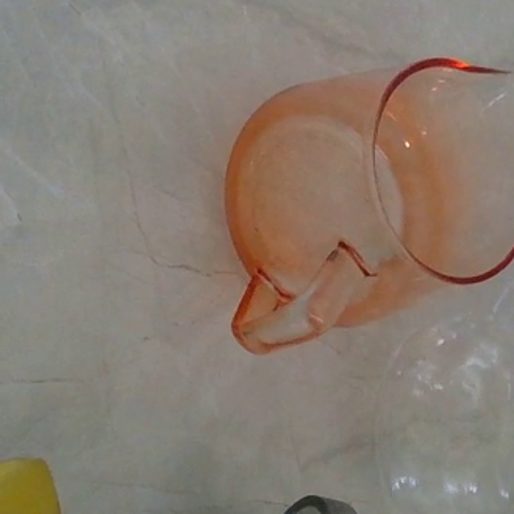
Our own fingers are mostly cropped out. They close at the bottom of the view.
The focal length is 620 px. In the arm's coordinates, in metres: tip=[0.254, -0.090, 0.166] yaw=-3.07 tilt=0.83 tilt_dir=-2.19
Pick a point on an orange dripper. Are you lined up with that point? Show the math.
Orange dripper: pixel (375, 203)
Spot straight below the gripper: (95, 414)
Error right in the picture ~ 0.056 m
Error up in the picture ~ 0.065 m
Picture right, in the arm's axes = (cos(yaw), sin(yaw)) = (cos(-3.07), sin(-3.07)) = (-0.997, -0.072)
Picture up, in the arm's axes = (-sin(yaw), cos(yaw)) = (0.072, -0.997)
Move = error right * picture right + error up * picture up = 0.056 * (-0.997, -0.072) + 0.065 * (0.072, -0.997) = (-0.051, -0.069) m
New position = tip + move = (0.254, -0.090) + (-0.051, -0.069) = (0.203, -0.159) m
Length of the move = sqrt((-0.051)**2 + (-0.069)**2) = 0.086 m
Lined up (within 0.02 m)? 0.086 >= 0.02, so no
